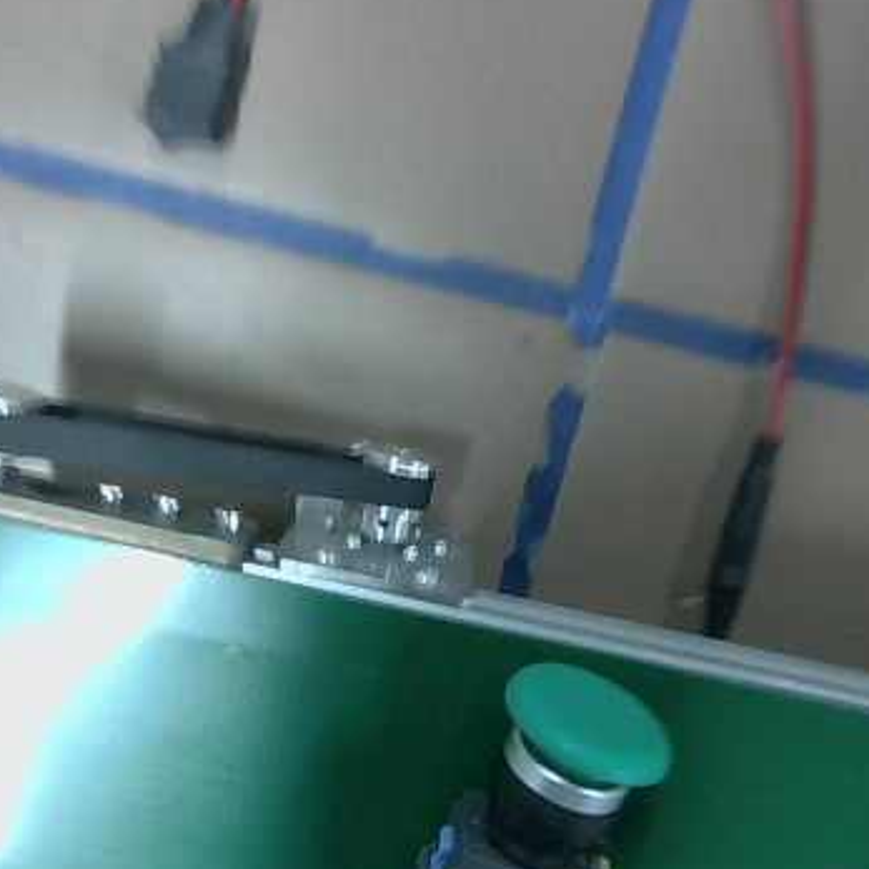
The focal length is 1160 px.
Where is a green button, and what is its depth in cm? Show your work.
Pixel: (574, 717)
Edge pixels: (512, 679), (662, 775)
Apparent size = sqrt((662 - 512)^2 + (775 - 679)^2) = 178 px
Actual size ≈ 3.8 cm
Depth = focal length * actual size / apparent size = 1160 * 3.8 / 178 = 24.8 cm
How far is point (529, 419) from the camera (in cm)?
33.3
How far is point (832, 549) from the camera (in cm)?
33.8
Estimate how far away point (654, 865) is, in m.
0.271
